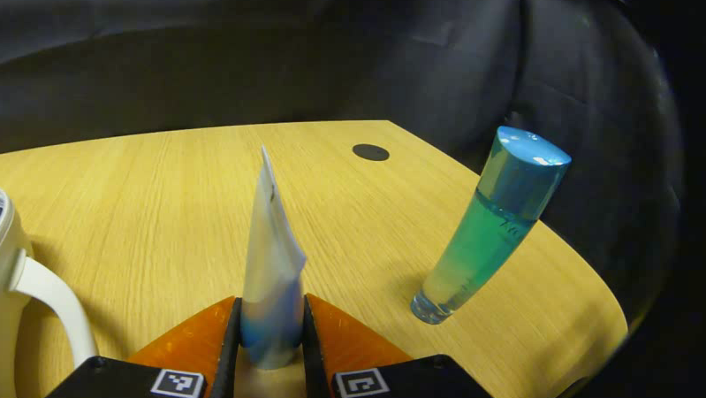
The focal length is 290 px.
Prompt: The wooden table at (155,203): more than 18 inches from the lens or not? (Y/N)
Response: N.

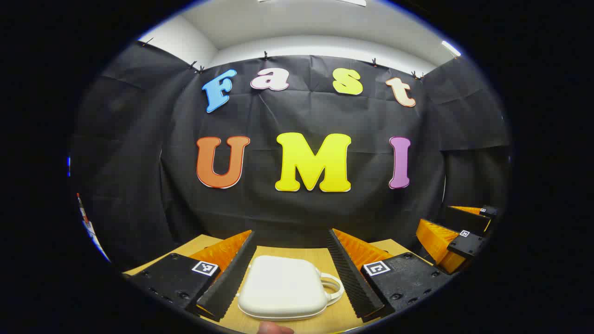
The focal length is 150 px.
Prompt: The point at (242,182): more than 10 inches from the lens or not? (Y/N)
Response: Y.

